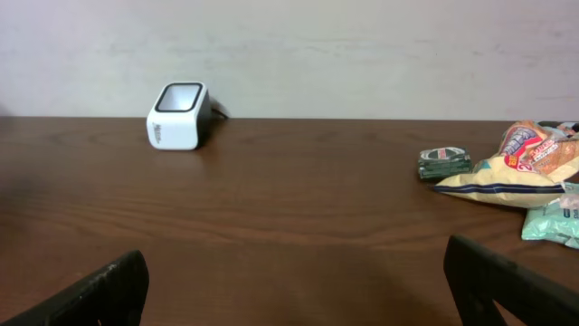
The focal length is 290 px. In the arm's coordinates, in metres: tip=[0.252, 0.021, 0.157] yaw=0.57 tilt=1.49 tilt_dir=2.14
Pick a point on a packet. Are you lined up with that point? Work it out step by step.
Packet: pixel (516, 179)
Spot straight below the gripper: below the image
Offset right in the image ≈ 0.247 m
Offset up in the image ≈ 0.202 m
Image right, in the arm's axes = (cos(yaw), sin(yaw)) = (cos(0.57), sin(0.57)) = (0.842, 0.540)
Image up, in the arm's axes = (-sin(yaw), cos(yaw)) = (-0.540, 0.842)
Move = offset right × image right + offset up × image up = 0.247 × (0.842, 0.540) + 0.202 × (-0.540, 0.842) = (0.099, 0.303) m
Target = tip + move = (0.252, 0.021) + (0.099, 0.303) = (0.351, 0.324) m
Distance to move = √(0.099² + 0.303²) = 0.319 m
Lined up (within 0.02 m)? 0.319 ≥ 0.02, so no
